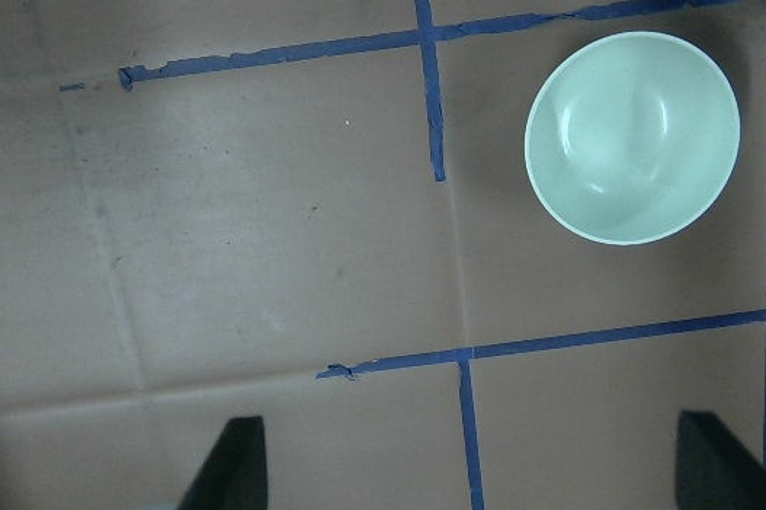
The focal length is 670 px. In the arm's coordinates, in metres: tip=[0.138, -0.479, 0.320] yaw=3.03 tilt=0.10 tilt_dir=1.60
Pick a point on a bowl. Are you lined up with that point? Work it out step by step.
Bowl: pixel (633, 135)
Where the gripper would land: (428, 180)
Gap right in the image ≈ 0.143 m
Gap up in the image ≈ 0.029 m
Image right, in the arm's axes = (cos(yaw), sin(yaw)) = (cos(3.03), sin(3.03)) = (-0.994, 0.111)
Image up, in the arm's axes = (-sin(yaw), cos(yaw)) = (-0.111, -0.994)
Move = gap right * image right + gap up * image up = 0.143 * (-0.994, 0.111) + 0.029 * (-0.111, -0.994) = (-0.145, -0.013) m
New position = tip + move = (0.138, -0.479) + (-0.145, -0.013) = (-0.007, -0.492) m
Distance to move = sqrt((-0.145)^2 + (-0.013)^2) = 0.146 m
Lined up (within 0.02 m)? 0.146 >= 0.02, so no
